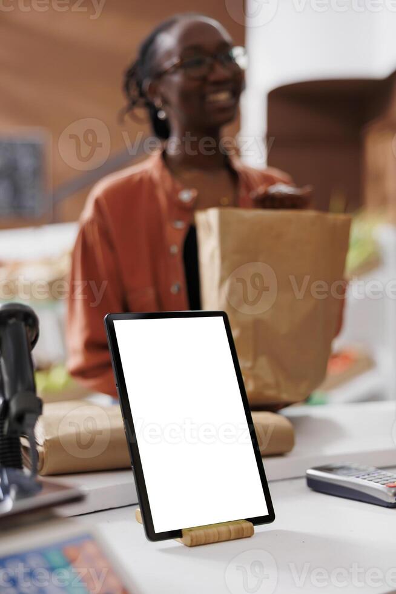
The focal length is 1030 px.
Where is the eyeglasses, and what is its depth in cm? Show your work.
Position in the image: (207, 62)
Edges: (157, 74), (246, 56)
Size in pixels = sqrt((246 - 157)**2 + (74 - 56)**2) = 91 px
Actual size ~ 15.4 cm
Depth = focal length * actual size / size in pixels = 1030 * 15.4 / 91 = 174.3 cm
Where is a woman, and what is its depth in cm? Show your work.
Position in the image: (161, 190)
Edges: (88, 387), (218, 23)
Size in pixels = sqrt((218 - 88)**2 + (387 - 23)**2) = 387 px
Actual size ~ 67.1 cm
Depth = focal length * actual size / size in pixels = 1030 * 67.1 / 387 = 178.6 cm
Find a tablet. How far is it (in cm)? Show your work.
Position in the image: (186, 420)
Edges: (157, 313), (214, 522)
Size in pixels = sqrt((214 - 157)**2 + (522 - 313)**2) = 217 px
Actual size ~ 25.1 cm
Depth = focal length * actual size / size in pixels = 1030 * 25.1 / 217 = 119.1 cm
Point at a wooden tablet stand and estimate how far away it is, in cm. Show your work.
Position in the image: (211, 531)
Edges: (136, 519), (254, 533)
Size in pixels = sqrt((254 - 136)**2 + (533 - 519)**2) = 119 px
Actual size ~ 13.2 cm
Depth = focal length * actual size / size in pixels = 1030 * 13.2 / 119 = 114.3 cm
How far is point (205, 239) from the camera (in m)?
1.519
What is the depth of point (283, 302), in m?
1.491
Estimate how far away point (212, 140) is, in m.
1.821
